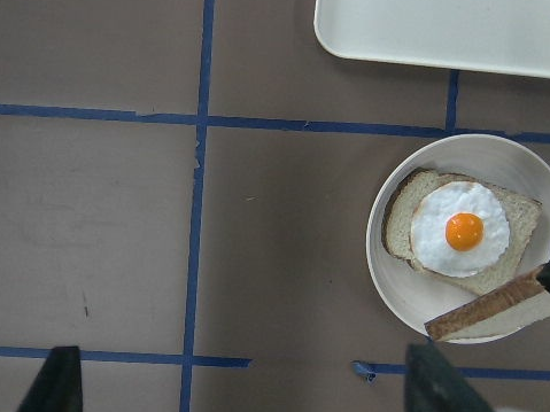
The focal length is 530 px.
**Estimate depth: the plate located at [498, 161].
A) 34 inches
B) 12 inches
C) 20 inches**
C)

**If the end effector should aim straight at the plate located at [498, 161], what in-plane move is needed?
A) 11 inches right, 1 inch down
B) 11 inches left, 1 inch up
C) 11 inches left, 1 inch down
D) 11 inches right, 1 inch up**
D)

